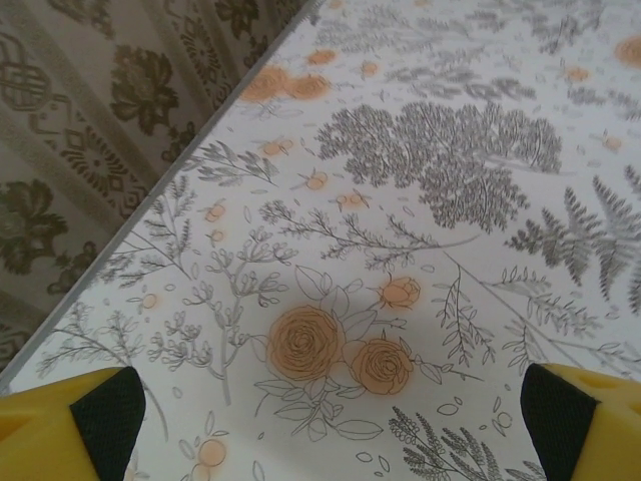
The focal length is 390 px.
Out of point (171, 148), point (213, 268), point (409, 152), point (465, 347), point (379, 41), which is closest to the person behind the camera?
point (465, 347)

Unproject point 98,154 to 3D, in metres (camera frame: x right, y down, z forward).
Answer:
(-0.170, -0.065, 0.292)

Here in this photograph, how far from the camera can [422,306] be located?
0.655 ft

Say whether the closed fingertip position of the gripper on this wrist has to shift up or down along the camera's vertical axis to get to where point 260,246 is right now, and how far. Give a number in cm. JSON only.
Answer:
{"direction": "up", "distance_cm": 3.1}

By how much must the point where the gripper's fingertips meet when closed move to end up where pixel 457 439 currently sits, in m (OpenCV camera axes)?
(0.055, 0.051, 0.072)

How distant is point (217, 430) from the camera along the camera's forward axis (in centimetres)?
18.4

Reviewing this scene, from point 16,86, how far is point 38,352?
0.519 feet

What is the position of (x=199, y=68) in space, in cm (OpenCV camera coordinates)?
(-11.4, -15.8, 35.6)

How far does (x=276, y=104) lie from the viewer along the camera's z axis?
0.303m

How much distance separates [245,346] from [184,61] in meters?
0.263

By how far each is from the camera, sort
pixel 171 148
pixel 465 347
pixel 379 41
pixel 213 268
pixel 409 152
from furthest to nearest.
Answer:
pixel 171 148
pixel 379 41
pixel 409 152
pixel 213 268
pixel 465 347

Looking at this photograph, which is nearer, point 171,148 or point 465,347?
point 465,347

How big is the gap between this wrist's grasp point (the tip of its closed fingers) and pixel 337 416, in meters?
0.097

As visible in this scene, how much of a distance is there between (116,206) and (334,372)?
0.235 m

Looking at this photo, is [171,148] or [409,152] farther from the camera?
[171,148]

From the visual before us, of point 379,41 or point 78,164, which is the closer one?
point 78,164

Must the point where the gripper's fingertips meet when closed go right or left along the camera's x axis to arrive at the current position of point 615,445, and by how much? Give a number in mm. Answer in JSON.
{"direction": "right", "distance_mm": 47}

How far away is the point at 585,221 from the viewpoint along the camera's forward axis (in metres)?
0.209

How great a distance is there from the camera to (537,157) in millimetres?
236

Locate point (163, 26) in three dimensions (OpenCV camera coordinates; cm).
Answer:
(-12.8, -17.2, 31.0)

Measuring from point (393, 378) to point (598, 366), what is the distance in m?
0.091

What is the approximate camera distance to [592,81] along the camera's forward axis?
26.1cm

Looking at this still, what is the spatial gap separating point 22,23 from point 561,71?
346 millimetres

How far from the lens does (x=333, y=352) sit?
195mm

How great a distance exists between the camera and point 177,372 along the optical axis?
0.662 feet

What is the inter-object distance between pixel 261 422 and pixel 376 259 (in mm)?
102

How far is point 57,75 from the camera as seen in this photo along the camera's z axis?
0.820 feet
